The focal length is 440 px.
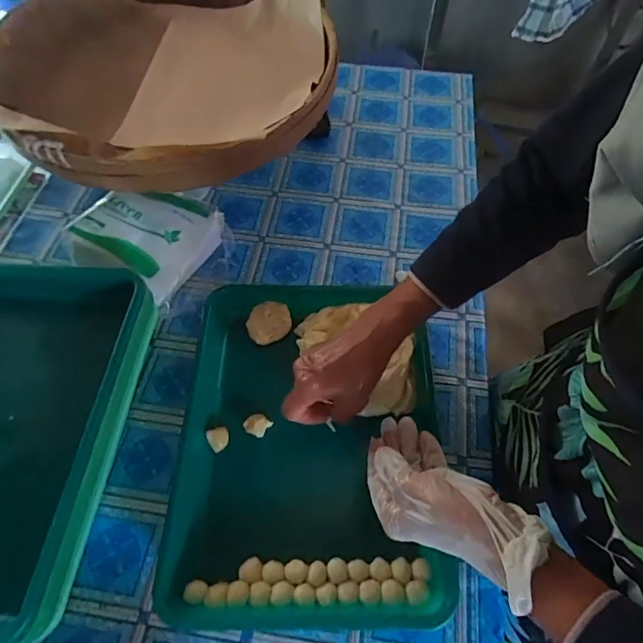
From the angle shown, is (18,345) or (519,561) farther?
(18,345)

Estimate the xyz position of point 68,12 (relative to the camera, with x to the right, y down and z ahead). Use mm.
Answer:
(-393, -481, 694)

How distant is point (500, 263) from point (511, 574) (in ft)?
0.818

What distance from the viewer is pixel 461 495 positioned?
329mm

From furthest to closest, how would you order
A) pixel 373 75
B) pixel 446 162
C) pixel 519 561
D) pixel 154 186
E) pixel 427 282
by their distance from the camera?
pixel 373 75
pixel 446 162
pixel 154 186
pixel 427 282
pixel 519 561

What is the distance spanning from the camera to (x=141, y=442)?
51.1 cm

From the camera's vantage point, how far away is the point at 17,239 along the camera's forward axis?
0.658m

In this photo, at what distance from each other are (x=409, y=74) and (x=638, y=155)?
0.731 meters

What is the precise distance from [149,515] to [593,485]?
0.415 metres

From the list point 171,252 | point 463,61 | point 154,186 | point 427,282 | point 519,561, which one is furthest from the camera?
point 463,61

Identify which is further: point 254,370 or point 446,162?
point 446,162

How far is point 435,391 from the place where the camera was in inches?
20.79

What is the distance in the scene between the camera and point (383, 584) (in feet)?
1.375

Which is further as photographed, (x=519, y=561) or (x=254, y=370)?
(x=254, y=370)

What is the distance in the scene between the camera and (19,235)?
2.182 ft

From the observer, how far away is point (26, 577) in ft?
1.321

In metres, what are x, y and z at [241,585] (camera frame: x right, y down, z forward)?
(-0.075, 0.249, 0.424)

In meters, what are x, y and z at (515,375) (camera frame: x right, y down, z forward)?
(0.221, 0.061, 0.496)

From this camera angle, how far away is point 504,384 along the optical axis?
1.664ft

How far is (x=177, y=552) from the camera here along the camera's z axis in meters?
0.432

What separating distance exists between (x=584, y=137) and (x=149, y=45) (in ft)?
2.418

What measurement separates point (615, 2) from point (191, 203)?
1677 millimetres

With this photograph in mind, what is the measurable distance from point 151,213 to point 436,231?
40.6 cm
